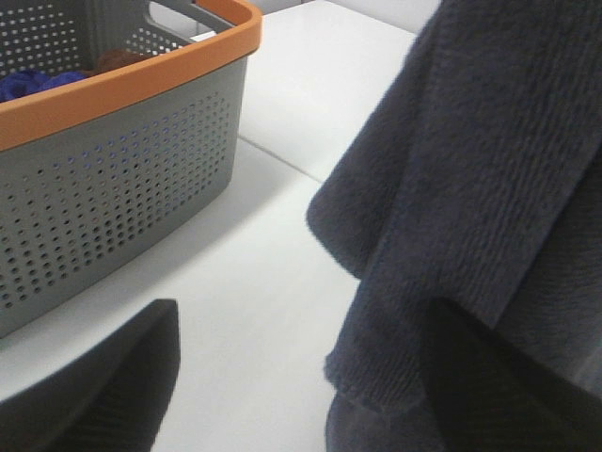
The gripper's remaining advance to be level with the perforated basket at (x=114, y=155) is 9.6 inches.
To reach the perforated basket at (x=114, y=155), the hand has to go left.
